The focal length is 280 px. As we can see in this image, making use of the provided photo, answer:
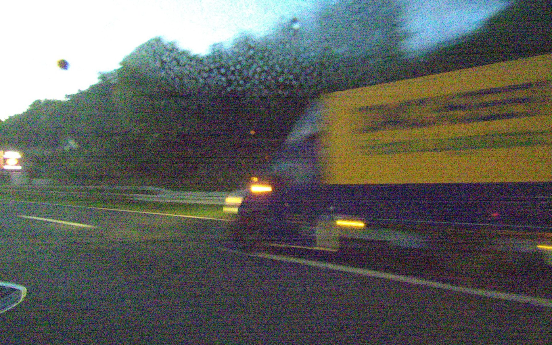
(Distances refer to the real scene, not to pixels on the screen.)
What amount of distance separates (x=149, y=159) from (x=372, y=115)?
24.2 m

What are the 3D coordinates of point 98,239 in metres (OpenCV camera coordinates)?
(-4.60, 1.52, 7.29)

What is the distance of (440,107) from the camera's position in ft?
13.4

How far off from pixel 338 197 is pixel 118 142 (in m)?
25.8

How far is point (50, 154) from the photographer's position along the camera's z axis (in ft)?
112

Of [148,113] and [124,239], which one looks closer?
[124,239]

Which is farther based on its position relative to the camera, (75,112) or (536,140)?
(75,112)

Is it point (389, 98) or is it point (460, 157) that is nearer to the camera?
point (460, 157)

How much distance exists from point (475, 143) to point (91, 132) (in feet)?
120

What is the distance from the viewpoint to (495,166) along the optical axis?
3.75 metres

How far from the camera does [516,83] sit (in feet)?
12.0

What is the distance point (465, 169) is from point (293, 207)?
8.98ft

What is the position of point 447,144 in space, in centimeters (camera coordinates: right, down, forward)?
(243, -45, 401)

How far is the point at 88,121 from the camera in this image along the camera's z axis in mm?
33363

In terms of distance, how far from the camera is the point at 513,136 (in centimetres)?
367

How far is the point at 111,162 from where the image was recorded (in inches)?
1016

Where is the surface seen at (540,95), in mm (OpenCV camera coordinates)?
(3280, -979, 3506)

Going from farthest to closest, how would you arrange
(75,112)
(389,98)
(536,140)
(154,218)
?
(75,112) > (154,218) > (389,98) > (536,140)

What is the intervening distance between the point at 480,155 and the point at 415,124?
3.06 ft

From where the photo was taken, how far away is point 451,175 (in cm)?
401

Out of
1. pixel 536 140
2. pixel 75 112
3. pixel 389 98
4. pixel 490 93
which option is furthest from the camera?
pixel 75 112

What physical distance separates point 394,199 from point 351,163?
2.89 feet

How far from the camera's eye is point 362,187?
4.60 meters
